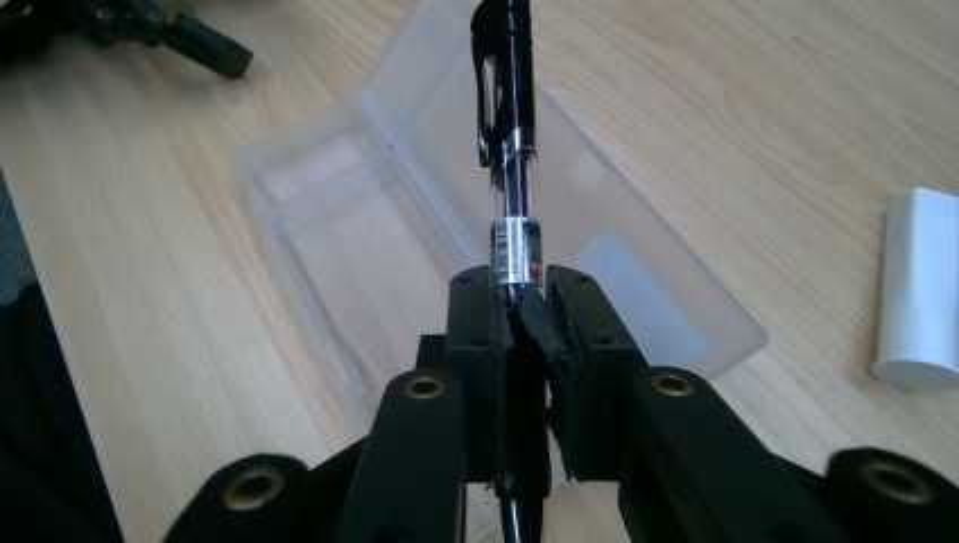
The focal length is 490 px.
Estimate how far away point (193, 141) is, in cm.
27.3
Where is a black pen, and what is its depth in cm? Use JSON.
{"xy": [510, 148], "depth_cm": 10.1}
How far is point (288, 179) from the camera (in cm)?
25.9
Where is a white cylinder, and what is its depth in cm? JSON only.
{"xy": [921, 286], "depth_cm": 20.0}
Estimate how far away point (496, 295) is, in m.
0.10
